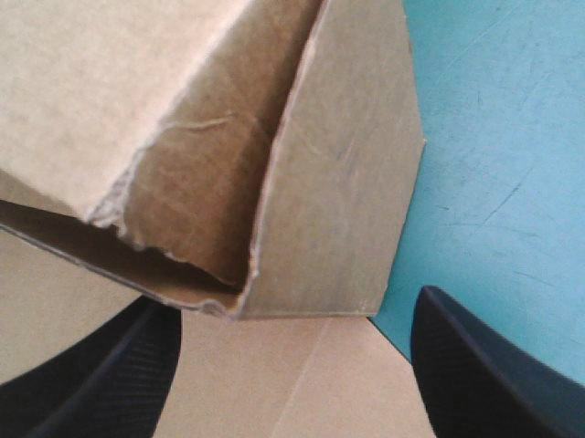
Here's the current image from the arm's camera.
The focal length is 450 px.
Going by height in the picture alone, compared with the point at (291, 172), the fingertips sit lower.
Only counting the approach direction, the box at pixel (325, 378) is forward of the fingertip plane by 10 cm.
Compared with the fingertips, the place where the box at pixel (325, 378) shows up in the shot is lower.
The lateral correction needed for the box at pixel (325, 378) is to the right.
